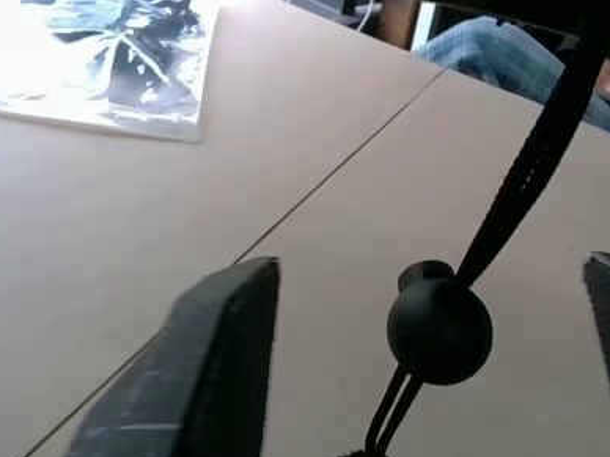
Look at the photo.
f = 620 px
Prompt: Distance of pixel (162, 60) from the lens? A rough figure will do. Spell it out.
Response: forty-seven centimetres

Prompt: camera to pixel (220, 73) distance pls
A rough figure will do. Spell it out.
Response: forty-eight centimetres

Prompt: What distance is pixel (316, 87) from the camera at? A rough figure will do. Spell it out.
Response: fifty centimetres

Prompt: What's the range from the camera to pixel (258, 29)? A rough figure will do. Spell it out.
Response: fifty-seven centimetres

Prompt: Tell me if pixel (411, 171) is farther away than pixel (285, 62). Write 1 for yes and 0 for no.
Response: 0

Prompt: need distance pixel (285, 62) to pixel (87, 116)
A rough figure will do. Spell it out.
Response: nineteen centimetres

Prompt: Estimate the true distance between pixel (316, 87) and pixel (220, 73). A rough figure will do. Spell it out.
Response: seven centimetres

